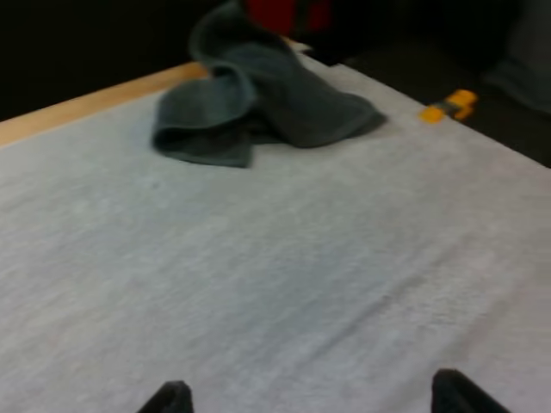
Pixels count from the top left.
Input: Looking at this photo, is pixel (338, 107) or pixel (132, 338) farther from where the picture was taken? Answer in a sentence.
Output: Pixel (338, 107) is the farther one.
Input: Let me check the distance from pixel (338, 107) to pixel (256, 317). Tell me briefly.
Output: Somewhere around 31.5 cm.
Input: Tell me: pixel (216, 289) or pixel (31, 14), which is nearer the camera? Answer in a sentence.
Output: Pretty sure it's pixel (216, 289).
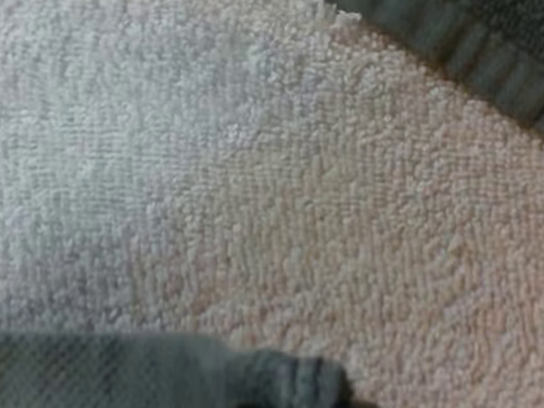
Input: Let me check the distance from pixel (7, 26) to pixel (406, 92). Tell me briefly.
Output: Somewhere around 9.2 cm.
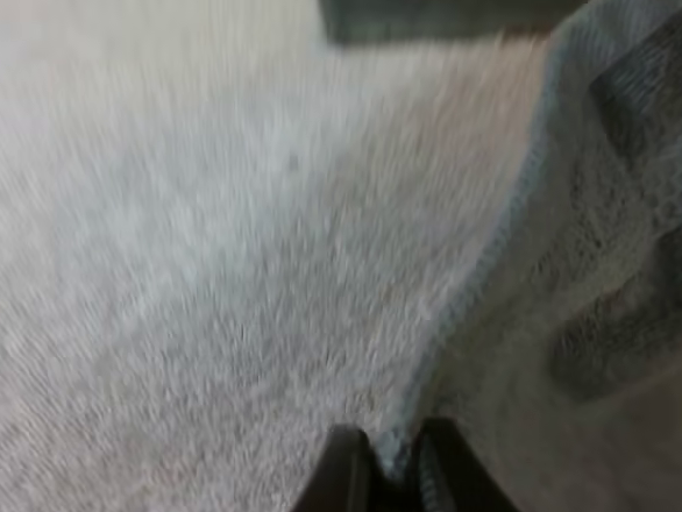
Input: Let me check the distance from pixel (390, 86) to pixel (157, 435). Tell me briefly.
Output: Somewhere around 15.4 cm.
